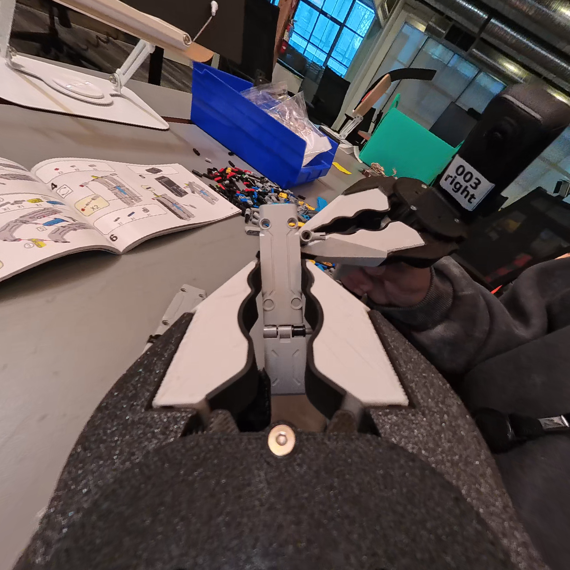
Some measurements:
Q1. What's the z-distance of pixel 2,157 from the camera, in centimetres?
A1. about 21 centimetres

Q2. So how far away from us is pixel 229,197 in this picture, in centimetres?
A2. about 37 centimetres

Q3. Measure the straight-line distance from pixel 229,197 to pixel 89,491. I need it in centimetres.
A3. about 37 centimetres

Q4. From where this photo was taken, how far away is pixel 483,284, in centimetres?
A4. about 90 centimetres

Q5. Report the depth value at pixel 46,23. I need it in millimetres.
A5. about 2148 millimetres

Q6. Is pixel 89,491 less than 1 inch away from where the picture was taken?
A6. no

